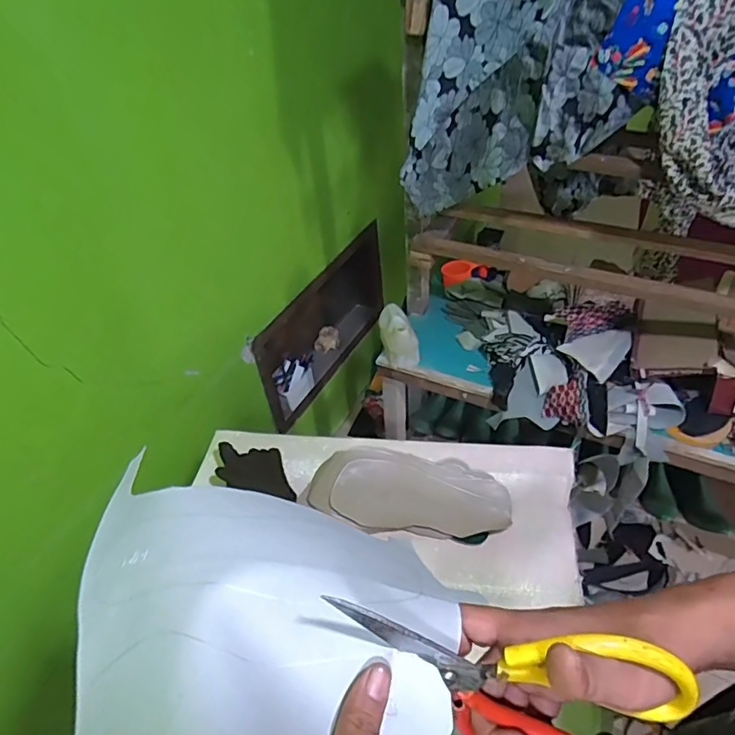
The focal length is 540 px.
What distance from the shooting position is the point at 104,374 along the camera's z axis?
3.177 ft

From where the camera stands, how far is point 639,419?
1.030m

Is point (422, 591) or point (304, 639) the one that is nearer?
point (304, 639)

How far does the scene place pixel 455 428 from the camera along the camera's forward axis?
1.456 metres

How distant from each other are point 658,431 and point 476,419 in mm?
533

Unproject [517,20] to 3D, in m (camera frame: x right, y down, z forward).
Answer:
(0.214, -0.493, 0.768)

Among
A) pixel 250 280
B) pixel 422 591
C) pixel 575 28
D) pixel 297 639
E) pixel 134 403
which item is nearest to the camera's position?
pixel 297 639

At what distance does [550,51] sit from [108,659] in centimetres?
87.4

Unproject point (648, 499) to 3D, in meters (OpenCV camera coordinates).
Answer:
(0.671, 0.314, 1.291)

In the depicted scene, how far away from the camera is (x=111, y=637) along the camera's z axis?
1.085 ft

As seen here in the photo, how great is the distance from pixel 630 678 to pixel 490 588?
0.487 meters

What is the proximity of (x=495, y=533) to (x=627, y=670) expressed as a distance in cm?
51.6

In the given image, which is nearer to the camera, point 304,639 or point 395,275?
point 304,639

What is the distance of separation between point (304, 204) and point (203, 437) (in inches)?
24.10

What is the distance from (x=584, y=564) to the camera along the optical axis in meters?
1.412

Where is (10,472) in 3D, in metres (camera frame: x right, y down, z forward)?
(-0.578, 0.170, 0.874)

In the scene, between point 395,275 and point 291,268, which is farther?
point 395,275

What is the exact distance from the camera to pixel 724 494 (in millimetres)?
1240

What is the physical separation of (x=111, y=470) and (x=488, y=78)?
0.932 meters

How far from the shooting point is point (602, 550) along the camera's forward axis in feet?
4.760

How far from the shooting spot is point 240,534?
1.152 feet

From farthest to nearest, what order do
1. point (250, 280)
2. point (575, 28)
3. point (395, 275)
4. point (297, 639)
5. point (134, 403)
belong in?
point (395, 275), point (250, 280), point (134, 403), point (575, 28), point (297, 639)

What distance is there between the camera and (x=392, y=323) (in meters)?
1.162
